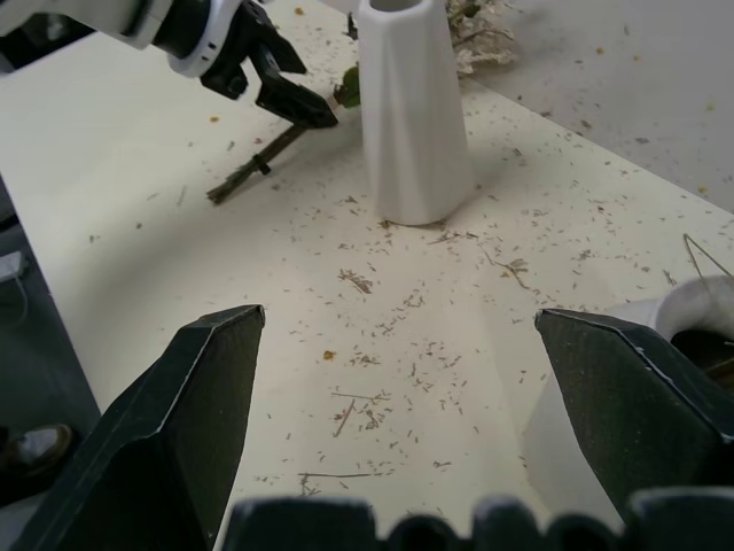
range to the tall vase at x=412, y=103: 24.7 cm
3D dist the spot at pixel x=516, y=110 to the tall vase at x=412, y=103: 16.8 cm
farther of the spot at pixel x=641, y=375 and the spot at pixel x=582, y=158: the spot at pixel x=582, y=158
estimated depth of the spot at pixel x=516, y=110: 37.4 cm
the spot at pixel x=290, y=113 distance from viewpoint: 34.3 cm
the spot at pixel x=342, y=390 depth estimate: 26.6 cm
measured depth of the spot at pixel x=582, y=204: 31.2 cm
